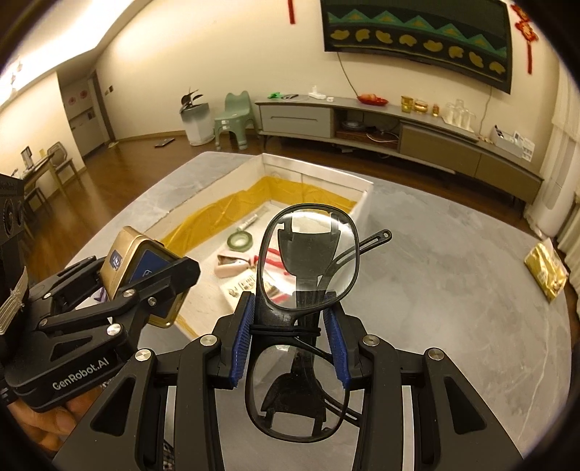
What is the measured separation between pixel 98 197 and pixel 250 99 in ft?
6.45

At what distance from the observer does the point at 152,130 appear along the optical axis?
9.526 ft

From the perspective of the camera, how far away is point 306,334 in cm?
9.8

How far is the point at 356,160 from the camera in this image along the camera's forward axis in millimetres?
1599

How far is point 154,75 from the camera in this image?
2073 millimetres

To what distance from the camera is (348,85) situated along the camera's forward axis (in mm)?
1410

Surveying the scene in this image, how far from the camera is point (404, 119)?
3.719 ft

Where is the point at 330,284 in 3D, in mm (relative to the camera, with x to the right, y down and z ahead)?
(21, 21, 104)

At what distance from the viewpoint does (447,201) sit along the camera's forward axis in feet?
1.50

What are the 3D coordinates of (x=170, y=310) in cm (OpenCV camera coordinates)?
(-7.3, 4.4, 12.2)

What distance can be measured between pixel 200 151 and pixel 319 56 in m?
1.50

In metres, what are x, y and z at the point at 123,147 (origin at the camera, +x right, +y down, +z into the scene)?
(-3.125, -1.766, 3.150)

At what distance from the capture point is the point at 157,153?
7.588 ft

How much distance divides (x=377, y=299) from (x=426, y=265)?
0.12 meters

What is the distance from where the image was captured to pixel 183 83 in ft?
6.67

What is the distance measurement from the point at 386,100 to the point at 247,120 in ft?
4.10

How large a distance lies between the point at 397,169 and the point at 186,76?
2512mm

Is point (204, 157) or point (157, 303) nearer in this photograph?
point (157, 303)

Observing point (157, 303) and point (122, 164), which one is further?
point (122, 164)

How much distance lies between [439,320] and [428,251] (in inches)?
5.62

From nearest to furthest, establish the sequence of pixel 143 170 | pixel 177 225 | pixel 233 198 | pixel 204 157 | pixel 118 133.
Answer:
pixel 177 225 → pixel 233 198 → pixel 204 157 → pixel 143 170 → pixel 118 133

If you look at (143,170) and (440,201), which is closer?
(440,201)

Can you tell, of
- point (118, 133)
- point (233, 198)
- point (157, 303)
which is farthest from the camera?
point (118, 133)
